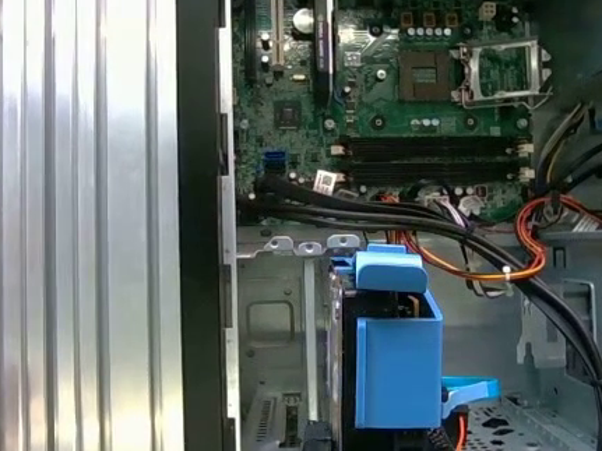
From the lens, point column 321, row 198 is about 36 centimeters away.
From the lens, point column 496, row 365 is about 45 centimeters away.
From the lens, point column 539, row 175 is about 42 centimeters away.
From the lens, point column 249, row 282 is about 44 centimeters away.
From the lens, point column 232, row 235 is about 28 centimeters away.
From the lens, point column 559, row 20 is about 40 centimeters away.
